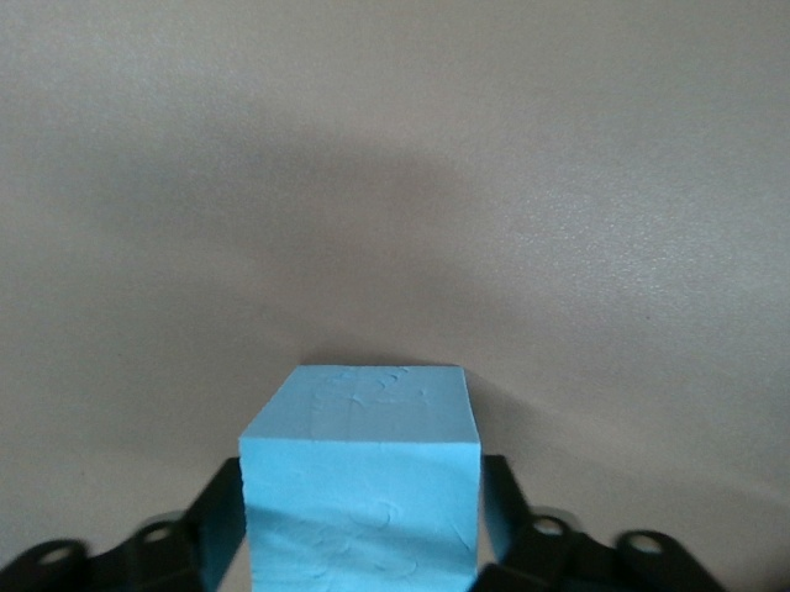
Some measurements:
[request] The gripper tips — how far from the blue block seen at (x=359, y=493) in millimetres? Return JSON.
[reply] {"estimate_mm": 49}
